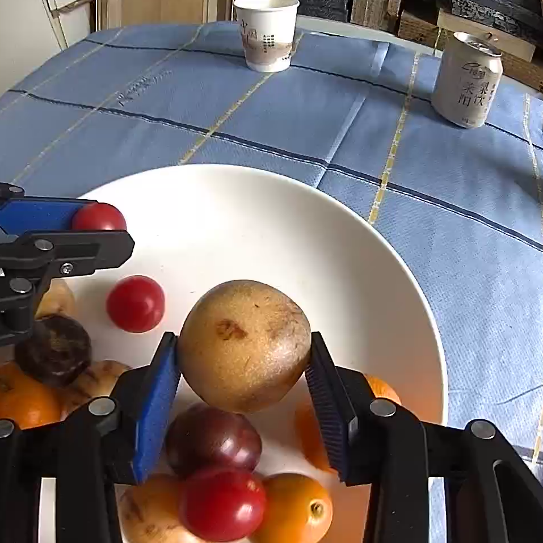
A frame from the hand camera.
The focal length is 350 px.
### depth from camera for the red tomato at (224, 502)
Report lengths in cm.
Looks like 9.3 centimeters.

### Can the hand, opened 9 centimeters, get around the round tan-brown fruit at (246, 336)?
Yes

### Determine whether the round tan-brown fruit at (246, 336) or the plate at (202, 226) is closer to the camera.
The closer one is the round tan-brown fruit.

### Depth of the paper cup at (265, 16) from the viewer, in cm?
Close to 30.3 centimeters.

